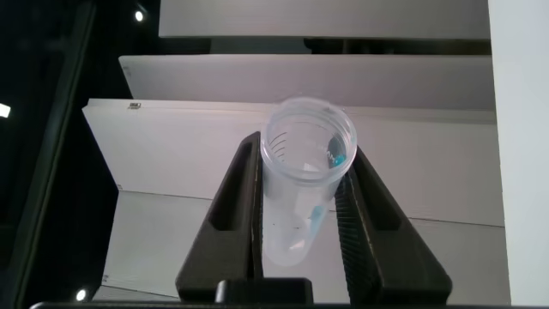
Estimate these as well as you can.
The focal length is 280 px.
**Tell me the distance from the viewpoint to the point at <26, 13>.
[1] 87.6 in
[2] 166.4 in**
1

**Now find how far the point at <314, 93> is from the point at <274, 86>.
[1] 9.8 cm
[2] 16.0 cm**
2

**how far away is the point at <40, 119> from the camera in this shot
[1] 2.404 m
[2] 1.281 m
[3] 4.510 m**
1

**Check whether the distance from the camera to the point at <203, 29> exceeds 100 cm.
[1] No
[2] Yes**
2

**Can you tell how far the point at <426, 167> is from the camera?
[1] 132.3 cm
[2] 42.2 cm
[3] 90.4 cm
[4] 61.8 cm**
3

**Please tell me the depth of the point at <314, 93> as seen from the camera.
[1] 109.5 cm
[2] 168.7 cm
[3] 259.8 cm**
1

